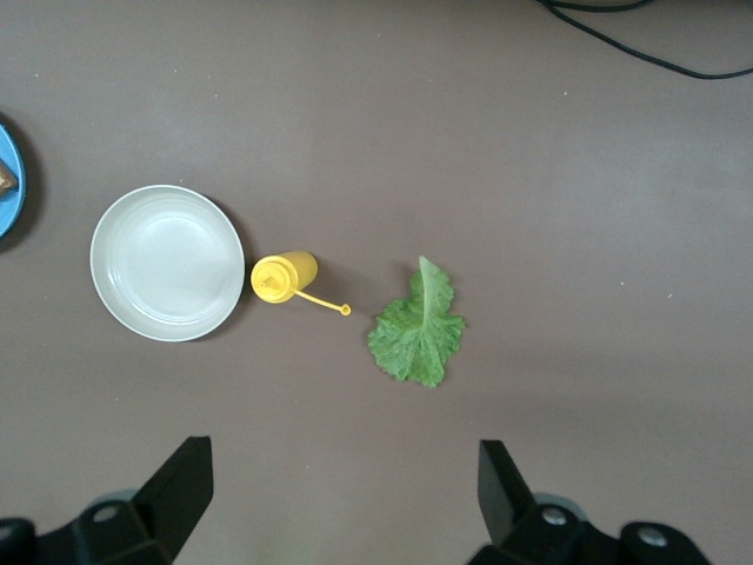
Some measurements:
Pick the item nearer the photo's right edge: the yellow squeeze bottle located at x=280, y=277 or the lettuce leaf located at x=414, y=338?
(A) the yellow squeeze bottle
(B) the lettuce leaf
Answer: (B) the lettuce leaf
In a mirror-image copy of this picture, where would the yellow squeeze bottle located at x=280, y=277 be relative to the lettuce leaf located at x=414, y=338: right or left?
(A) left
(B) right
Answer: (B) right
